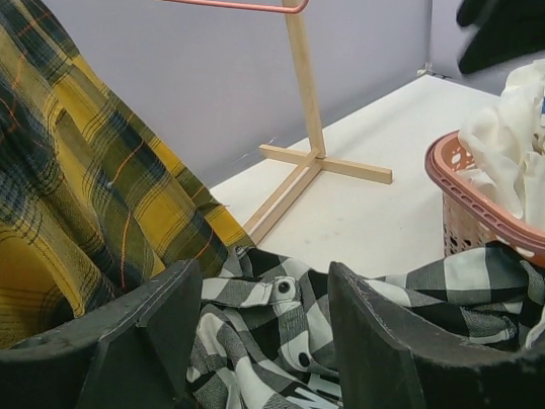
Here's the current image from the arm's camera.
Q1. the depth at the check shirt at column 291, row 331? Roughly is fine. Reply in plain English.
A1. Somewhere near 37cm.

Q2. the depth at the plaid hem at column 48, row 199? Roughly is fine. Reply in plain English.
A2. Somewhere near 19cm.

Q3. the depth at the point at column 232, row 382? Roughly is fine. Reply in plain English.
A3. Somewhere near 31cm.

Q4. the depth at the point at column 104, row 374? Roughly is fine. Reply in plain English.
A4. Somewhere near 7cm.

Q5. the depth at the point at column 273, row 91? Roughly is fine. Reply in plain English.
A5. Somewhere near 79cm.

